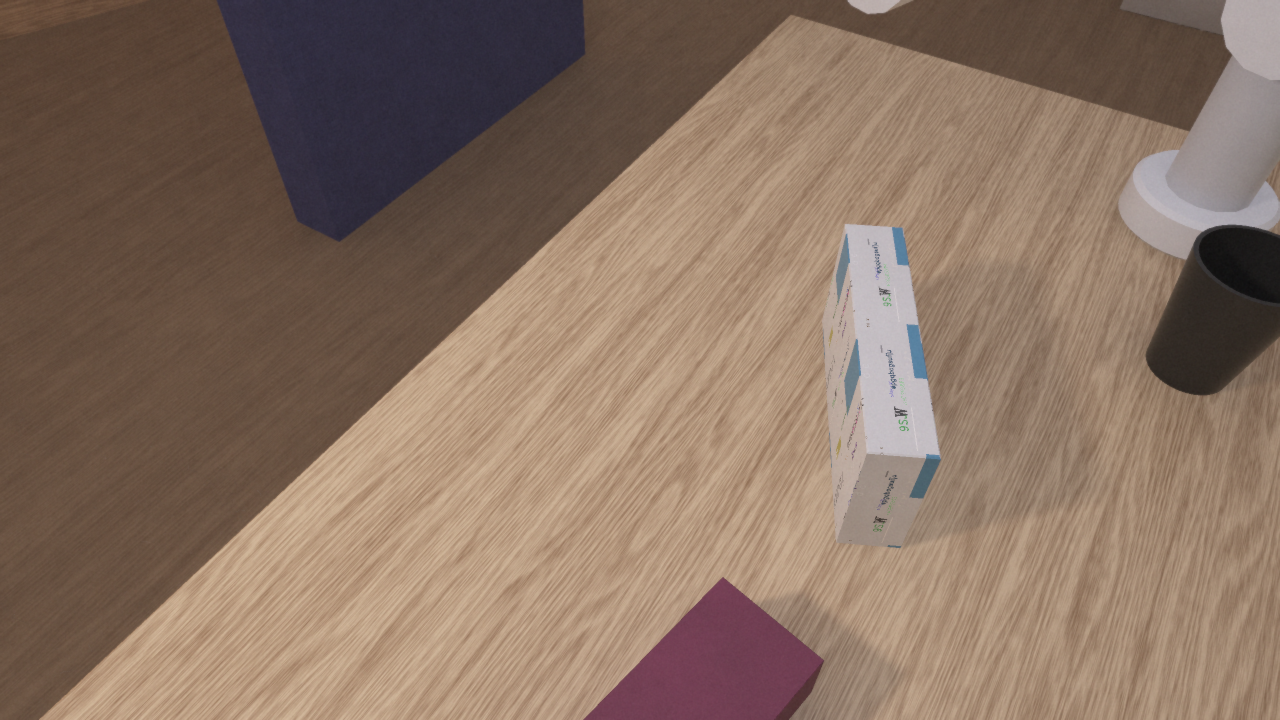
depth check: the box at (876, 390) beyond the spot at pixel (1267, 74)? no
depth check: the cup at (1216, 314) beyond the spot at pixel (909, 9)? no
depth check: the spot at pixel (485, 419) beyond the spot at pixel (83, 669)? no
